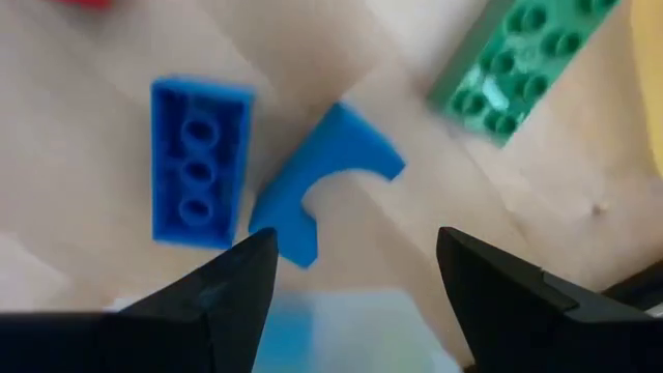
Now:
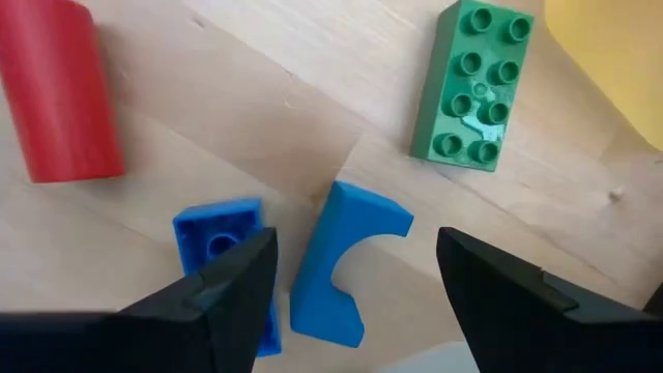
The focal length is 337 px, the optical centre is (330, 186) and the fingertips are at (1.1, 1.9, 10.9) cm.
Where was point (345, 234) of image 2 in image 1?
[330, 159]
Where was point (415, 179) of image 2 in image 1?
[420, 127]
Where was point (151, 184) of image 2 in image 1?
[135, 30]
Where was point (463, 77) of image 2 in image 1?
[517, 33]
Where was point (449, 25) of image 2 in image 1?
out of view
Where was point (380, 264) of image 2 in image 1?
[354, 199]
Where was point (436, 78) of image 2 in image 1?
[488, 23]
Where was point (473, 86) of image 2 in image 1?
[523, 48]
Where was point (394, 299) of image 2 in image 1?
[355, 235]
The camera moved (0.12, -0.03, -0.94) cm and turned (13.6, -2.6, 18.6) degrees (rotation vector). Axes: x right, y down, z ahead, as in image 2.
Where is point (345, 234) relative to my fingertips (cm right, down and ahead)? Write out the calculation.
Same point in image 1: (330, 159)
Lens distortion: small
With the camera's turn undone = (330, 159) rotated by (-13.6, 2.6, -18.6) degrees = (349, 237)
Parallax in x = 349 - 345 = 4 px, too small to triangulate
Depth by eye ≈ 13.0 cm
Right of the camera = (x - centre x) * depth / focal length = (345 - 330) * 13.0 / 337 = 0.6 cm
Down from the camera = (y - centre y) * depth / focal length = (234 - 186) * 13.0 / 337 = 1.9 cm
Offset = (right, down, depth) - fingertips = (0.6, 1.9, 13.0) - (1.1, 1.9, 10.9) = (-0.5, 0.0, 2.1) cm
If I closed now, would that point be between the fingertips? no
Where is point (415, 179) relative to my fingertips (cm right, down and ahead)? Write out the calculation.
Same point in image 1: (420, 127)
Lens distortion: small
With the camera's turn undone = (420, 127) rotated by (-13.6, 2.6, -18.6) degrees = (424, 178)
Parallax in x = 424 - 415 = 9 px, too small to triangulate
Depth by eye ≈ 15.9 cm
Right of the camera = (x - centre x) * depth / focal length = (415 - 330) * 15.9 / 337 = 4.0 cm
Down from the camera = (y - centre y) * depth / focal length = (179 - 186) * 15.9 / 337 = -0.3 cm
Offset = (right, down, depth) - fingertips = (4.0, -0.3, 15.9) - (1.1, 1.9, 10.9) = (2.9, -2.2, 5.0) cm
If I closed now, would that point be between the fingertips? no
